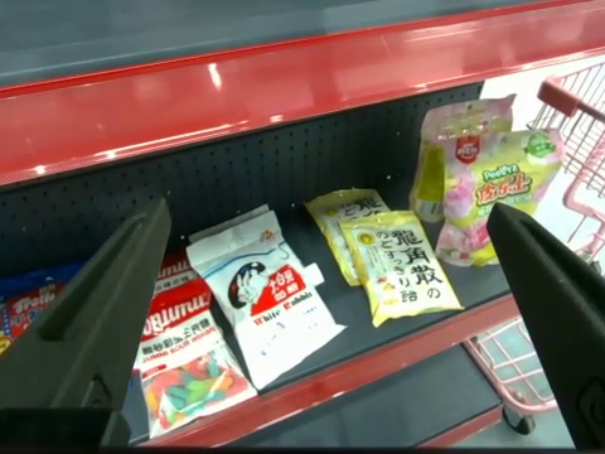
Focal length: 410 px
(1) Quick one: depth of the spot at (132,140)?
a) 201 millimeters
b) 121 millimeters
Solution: a) 201 millimeters
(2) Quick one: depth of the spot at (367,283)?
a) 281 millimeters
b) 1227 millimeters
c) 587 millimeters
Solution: c) 587 millimeters
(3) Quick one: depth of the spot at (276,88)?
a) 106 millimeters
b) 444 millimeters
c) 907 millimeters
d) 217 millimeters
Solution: d) 217 millimeters
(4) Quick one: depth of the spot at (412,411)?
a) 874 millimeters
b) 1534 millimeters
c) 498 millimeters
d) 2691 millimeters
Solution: a) 874 millimeters
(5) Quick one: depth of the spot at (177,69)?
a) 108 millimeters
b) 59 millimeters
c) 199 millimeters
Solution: c) 199 millimeters
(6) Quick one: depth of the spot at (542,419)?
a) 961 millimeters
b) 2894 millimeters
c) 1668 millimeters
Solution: a) 961 millimeters
